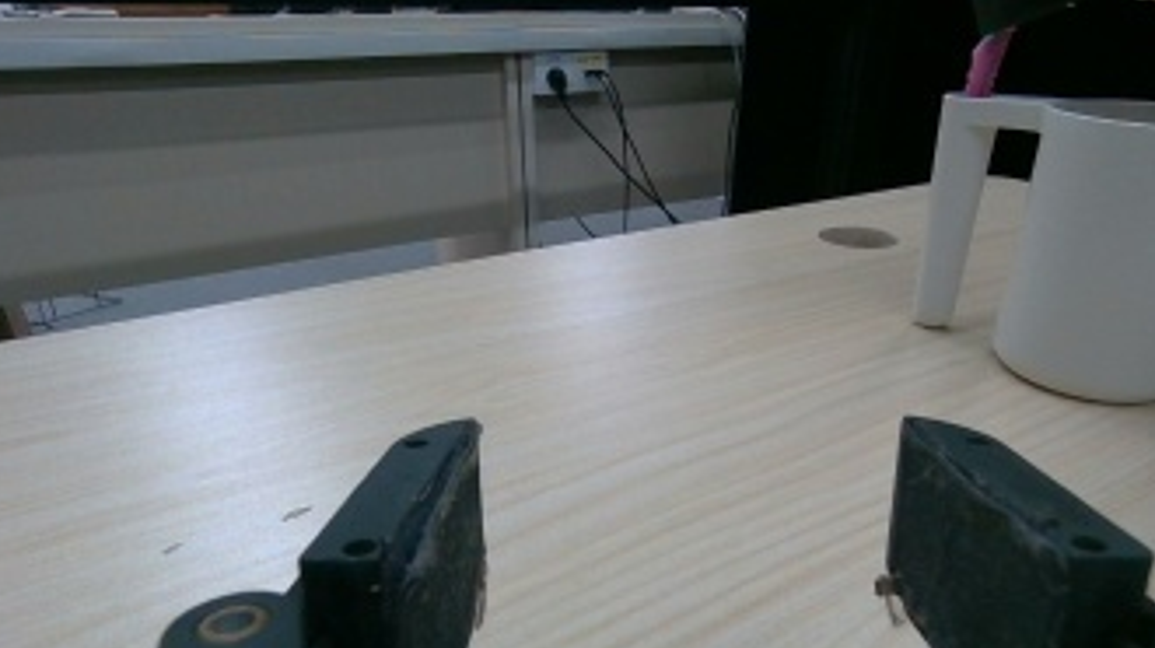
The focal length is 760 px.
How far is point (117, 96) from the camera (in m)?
1.165
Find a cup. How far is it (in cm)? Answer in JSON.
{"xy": [1142, 243], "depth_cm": 25.0}
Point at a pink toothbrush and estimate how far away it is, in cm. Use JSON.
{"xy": [988, 61], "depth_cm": 29.4}
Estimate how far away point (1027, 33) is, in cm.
108.5
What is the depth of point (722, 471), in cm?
24.4
